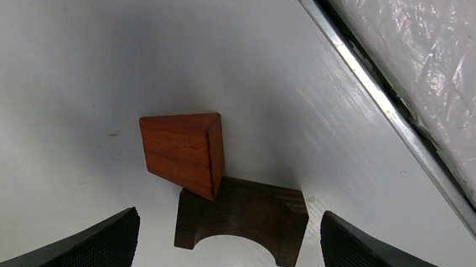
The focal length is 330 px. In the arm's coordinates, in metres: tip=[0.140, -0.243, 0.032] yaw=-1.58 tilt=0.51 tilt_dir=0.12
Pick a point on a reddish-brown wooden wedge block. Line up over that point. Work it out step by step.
Reddish-brown wooden wedge block: pixel (184, 153)
Spot straight below the gripper: (231, 203)
Offset right in the image ≈ -0.018 m
Offset up in the image ≈ 0.030 m
Image right, in the arm's axes = (cos(yaw), sin(yaw)) = (cos(-1.58), sin(-1.58)) = (-0.009, -1.000)
Image up, in the arm's axes = (-sin(yaw), cos(yaw)) = (1.000, -0.009)
Move = offset right × image right + offset up × image up = -0.018 × (-0.009, -1.000) + 0.030 × (1.000, -0.009) = (0.030, 0.018) m
Goal = tip + move = (0.140, -0.243) + (0.030, 0.018) = (0.170, -0.225) m
Distance to move = √(0.030² + 0.018²) = 0.035 m
Lined up already (within 0.02 m)? 0.035 ≥ 0.02, so no
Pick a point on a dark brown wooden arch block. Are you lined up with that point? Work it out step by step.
Dark brown wooden arch block: pixel (242, 220)
Spot straight below the gripper: (231, 203)
Offset right in the image ≈ 0.006 m
Offset up in the image ≈ -0.010 m
Image right, in the arm's axes = (cos(yaw), sin(yaw)) = (cos(-1.58), sin(-1.58)) = (-0.009, -1.000)
Image up, in the arm's axes = (-sin(yaw), cos(yaw)) = (1.000, -0.009)
Move = offset right × image right + offset up × image up = 0.006 × (-0.009, -1.000) + (-0.010) × (1.000, -0.009) = (-0.010, -0.006) m
Goal = tip + move = (0.140, -0.243) + (-0.010, -0.006) = (0.130, -0.249) m
Distance to move = √((-0.010)² + (-0.006)²) = 0.012 m
Lined up (within 0.02 m)? 0.012 < 0.02, so yes
